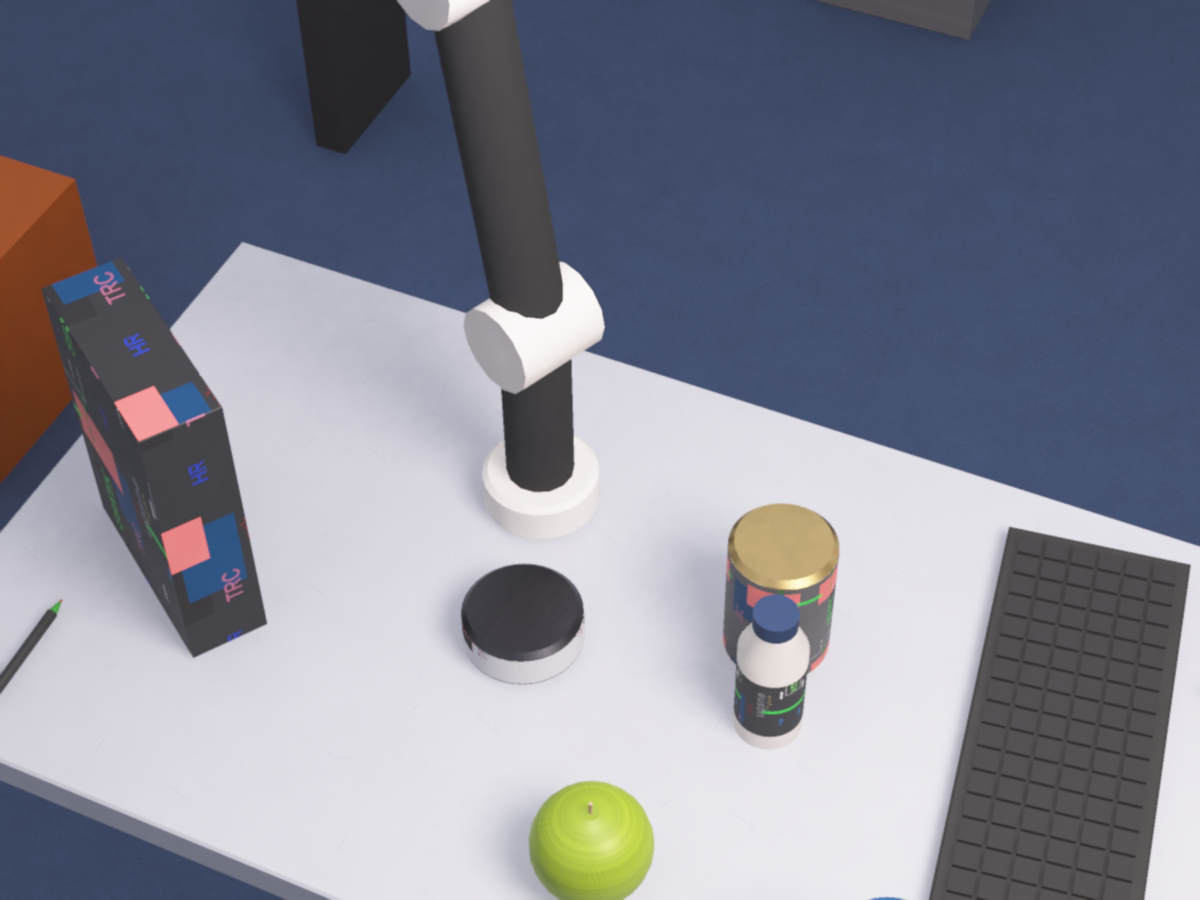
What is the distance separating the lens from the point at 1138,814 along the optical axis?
1374 millimetres

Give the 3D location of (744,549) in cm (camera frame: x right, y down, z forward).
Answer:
(9.5, 6.6, 140.5)

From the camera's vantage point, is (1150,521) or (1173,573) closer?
(1173,573)

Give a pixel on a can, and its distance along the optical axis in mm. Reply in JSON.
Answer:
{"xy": [784, 567], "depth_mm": 1394}

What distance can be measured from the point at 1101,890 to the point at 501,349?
520 millimetres

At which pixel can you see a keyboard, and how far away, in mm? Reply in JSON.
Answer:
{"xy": [1065, 726], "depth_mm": 1424}

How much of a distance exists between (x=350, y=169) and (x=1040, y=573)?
4.991 ft

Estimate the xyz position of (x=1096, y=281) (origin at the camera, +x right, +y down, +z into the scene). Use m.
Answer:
(0.618, -0.210, 2.655)

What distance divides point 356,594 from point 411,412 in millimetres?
180

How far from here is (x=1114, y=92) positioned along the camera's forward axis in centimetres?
290.3

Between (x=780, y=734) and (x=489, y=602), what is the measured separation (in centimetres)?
22.0

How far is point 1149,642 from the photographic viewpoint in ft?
4.808

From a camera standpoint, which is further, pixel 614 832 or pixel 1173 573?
pixel 1173 573

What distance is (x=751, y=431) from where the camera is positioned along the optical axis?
5.328 feet

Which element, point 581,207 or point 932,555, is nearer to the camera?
point 932,555

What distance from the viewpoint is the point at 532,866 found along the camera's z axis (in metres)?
1.336

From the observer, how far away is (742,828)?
139.0 cm

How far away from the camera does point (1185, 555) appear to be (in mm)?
1538

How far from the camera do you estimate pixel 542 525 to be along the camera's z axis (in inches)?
60.57
